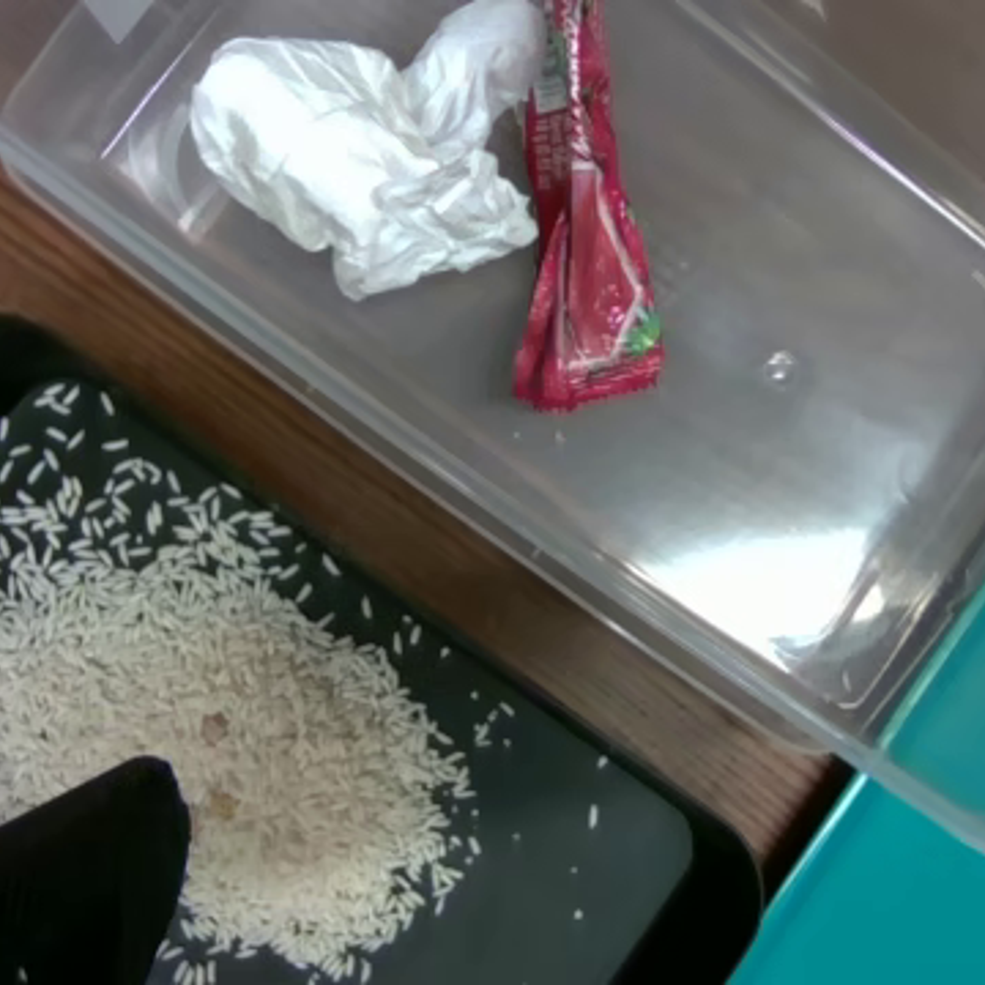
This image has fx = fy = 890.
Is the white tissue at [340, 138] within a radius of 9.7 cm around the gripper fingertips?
nope
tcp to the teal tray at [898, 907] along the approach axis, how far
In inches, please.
Roughly 5.1 in.
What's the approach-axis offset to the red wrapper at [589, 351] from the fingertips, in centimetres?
Approximately 17.0 cm.
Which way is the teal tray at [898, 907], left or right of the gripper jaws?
Right, as far as I can tell.
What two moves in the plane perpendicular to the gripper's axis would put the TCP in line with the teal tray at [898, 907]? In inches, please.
Shift 3.7 in right and 6.9 in down.
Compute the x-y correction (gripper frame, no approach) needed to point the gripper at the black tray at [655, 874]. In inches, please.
You'd move 0.5 in right and 6.2 in down.
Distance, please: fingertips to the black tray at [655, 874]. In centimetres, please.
Roughly 20.3 cm.
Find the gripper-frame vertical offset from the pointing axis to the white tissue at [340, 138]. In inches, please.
Move 2.2 in up.
